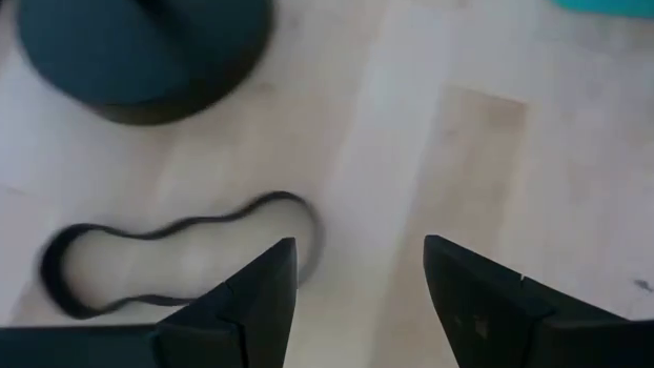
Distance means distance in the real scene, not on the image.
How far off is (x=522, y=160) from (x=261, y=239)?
0.147 m

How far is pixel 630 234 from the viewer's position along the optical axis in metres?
0.171

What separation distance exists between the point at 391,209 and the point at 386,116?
0.178 feet

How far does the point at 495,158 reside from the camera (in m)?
0.185

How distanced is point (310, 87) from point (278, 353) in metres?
0.156

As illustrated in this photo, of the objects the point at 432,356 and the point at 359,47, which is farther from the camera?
the point at 359,47

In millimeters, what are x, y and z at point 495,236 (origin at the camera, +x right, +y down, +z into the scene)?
(87, 27, 175)

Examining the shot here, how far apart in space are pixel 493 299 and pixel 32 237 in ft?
0.776

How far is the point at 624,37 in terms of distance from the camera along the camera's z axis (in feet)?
0.647

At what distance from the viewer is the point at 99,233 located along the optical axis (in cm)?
19.0

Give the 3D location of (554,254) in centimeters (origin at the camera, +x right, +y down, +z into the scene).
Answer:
(11.6, 3.6, 17.1)

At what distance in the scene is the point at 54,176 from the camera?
0.656 feet

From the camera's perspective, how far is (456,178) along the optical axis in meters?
0.184

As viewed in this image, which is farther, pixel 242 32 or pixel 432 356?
pixel 242 32

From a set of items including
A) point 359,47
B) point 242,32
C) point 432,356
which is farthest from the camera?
point 359,47

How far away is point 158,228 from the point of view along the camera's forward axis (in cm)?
18.8

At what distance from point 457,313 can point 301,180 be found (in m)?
0.120

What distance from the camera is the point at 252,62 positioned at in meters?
0.202

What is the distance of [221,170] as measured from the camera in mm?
194

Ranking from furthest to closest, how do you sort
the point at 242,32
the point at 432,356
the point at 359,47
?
1. the point at 359,47
2. the point at 242,32
3. the point at 432,356

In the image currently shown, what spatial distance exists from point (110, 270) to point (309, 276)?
109 mm

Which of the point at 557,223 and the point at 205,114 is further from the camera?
the point at 205,114

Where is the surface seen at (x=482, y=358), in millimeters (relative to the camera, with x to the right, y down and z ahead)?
(34, 38, 74)
